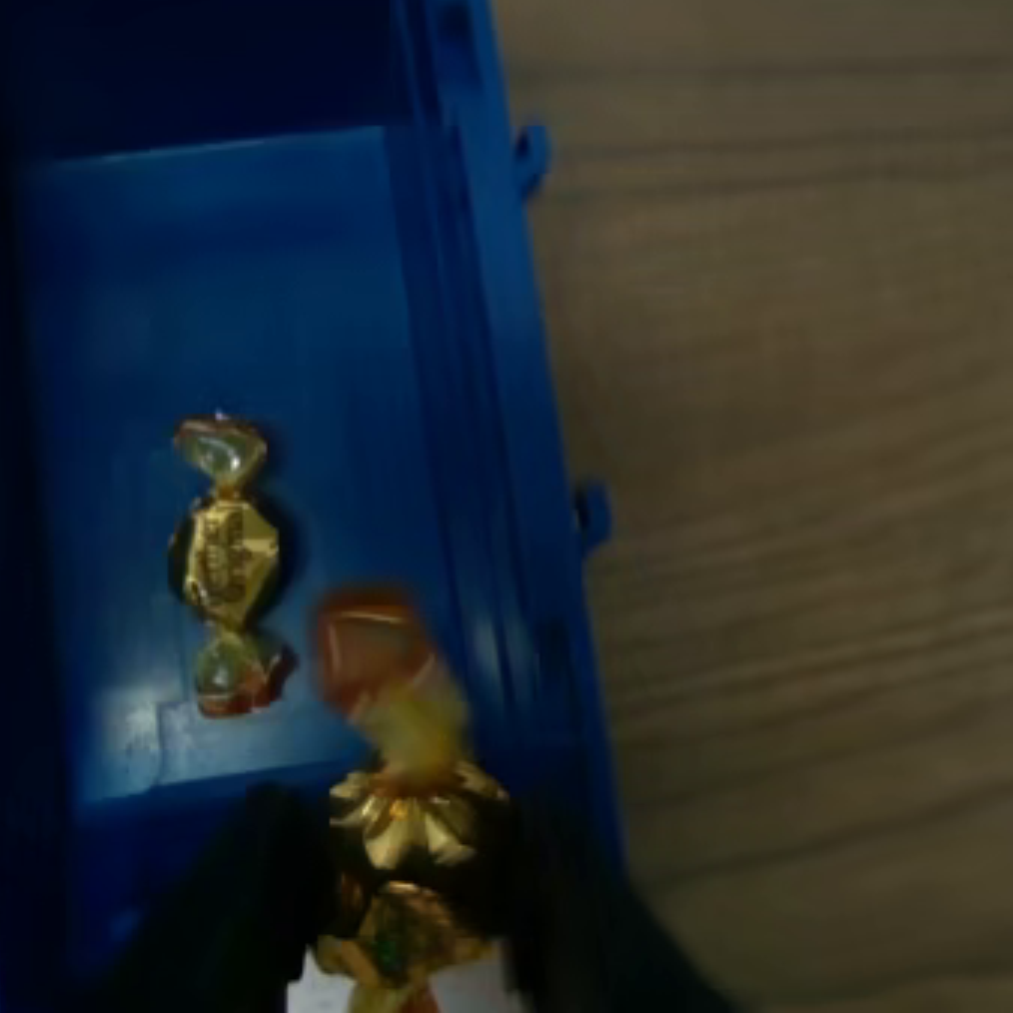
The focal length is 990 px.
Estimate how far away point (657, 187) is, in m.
0.23
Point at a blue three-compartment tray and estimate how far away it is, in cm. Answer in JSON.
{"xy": [28, 193], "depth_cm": 20.7}
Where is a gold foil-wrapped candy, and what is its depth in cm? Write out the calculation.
Pixel: (229, 534)
Edge pixels: (226, 418), (226, 714)
Apparent size = 714 − 418 = 296 px
True size ≈ 5.9 cm
Distance from the camera = focal length × true size / apparent size = 990 × 5.9 / 296 = 19.7 cm
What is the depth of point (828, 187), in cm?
23.2
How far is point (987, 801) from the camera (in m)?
0.21
